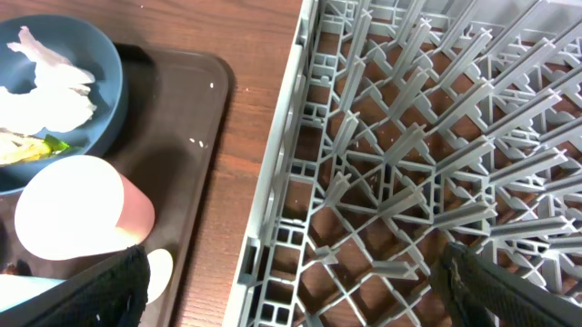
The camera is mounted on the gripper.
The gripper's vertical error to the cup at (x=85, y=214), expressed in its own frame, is 5.0cm down.
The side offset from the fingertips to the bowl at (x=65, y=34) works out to 25.0cm left.
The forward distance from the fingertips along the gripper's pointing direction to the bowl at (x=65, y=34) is 28.2cm.
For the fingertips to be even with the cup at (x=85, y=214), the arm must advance 10.2cm.
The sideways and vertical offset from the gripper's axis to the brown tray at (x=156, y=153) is 14.3cm left and 5.2cm down.
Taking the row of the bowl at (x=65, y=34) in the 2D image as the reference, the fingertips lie below it.
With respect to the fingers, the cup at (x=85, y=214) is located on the left.
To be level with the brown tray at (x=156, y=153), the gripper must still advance 21.9cm.
